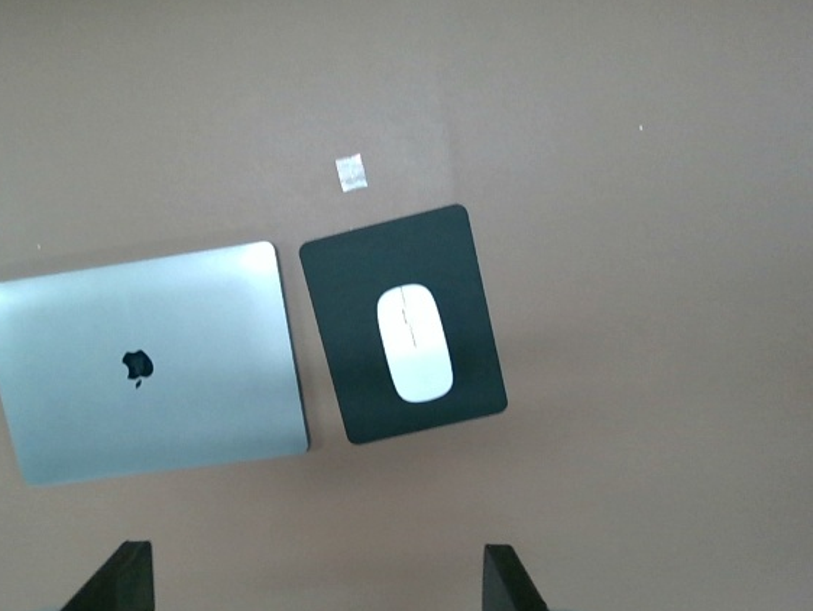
Should the robot plan a wider path for the white mouse than for the silver laptop?
No.
If I drag the white mouse straight away from the silver laptop, which way does it move in the image, left or right?
Right.
Which side of the silver laptop needs a block so the white mouse can't slide sideways into it, right or left, from the camera's view?
Right.
If a lidar swept both from the same distance, which of the silver laptop or the white mouse would it hit with fewer beams?
The white mouse.
